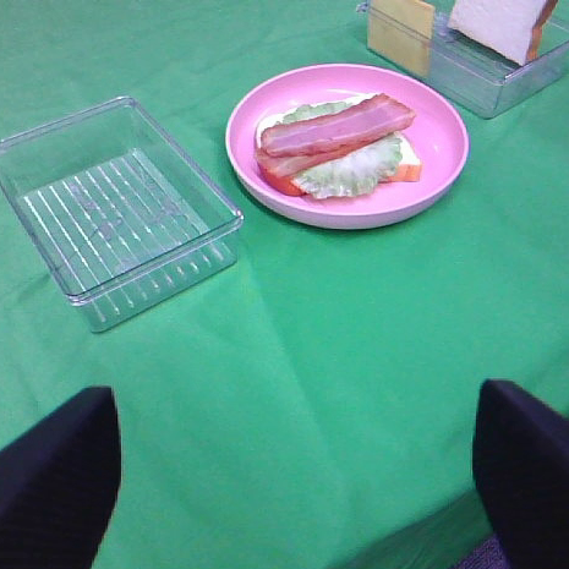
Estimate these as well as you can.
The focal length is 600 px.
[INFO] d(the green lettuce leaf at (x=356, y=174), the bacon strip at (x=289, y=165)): 2.2 inches
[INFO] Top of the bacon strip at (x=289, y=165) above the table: 1.3 inches
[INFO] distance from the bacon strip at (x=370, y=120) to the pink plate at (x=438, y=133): 2.7 inches
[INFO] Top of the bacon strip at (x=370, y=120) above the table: 1.6 inches
